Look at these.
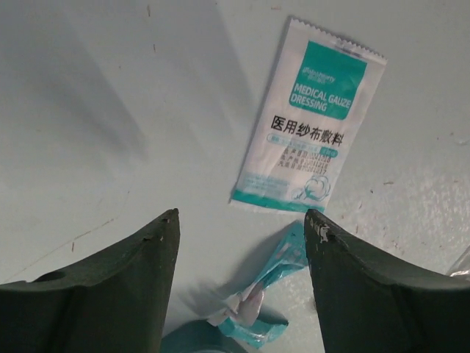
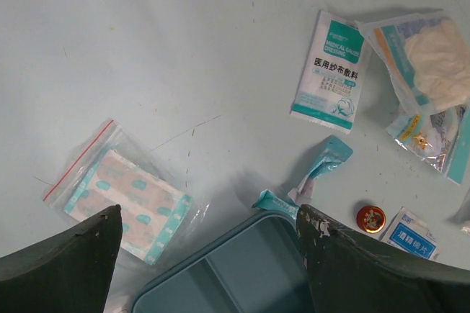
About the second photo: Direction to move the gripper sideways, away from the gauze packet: left.
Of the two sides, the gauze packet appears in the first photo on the right.
